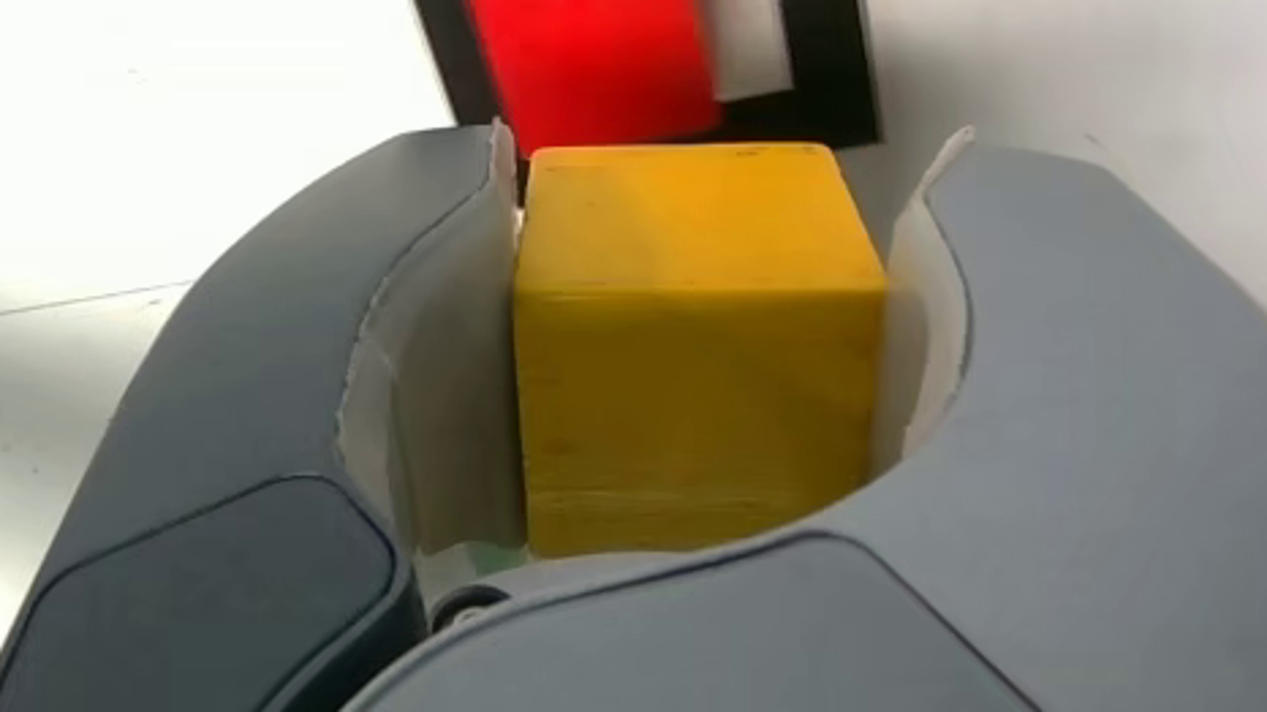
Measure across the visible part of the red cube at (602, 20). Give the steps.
Actual size ≈ 4.2 cm
Endpoints: (479, 39), (697, 7)
Size in the image = √((697 - 479)² + (39 - 7)²) = 220 px
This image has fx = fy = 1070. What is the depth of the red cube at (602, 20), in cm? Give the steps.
Distance = focal length · actual size / size in the image = 1070 · 4.2 / 220 = 20.4 cm
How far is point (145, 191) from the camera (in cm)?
28.5
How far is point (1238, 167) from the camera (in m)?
0.23
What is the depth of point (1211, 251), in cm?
24.6
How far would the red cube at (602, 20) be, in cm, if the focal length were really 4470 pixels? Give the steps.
Distance = focal length · actual size / size in the image = 4470 · 4.2 / 220 = 85.3 cm
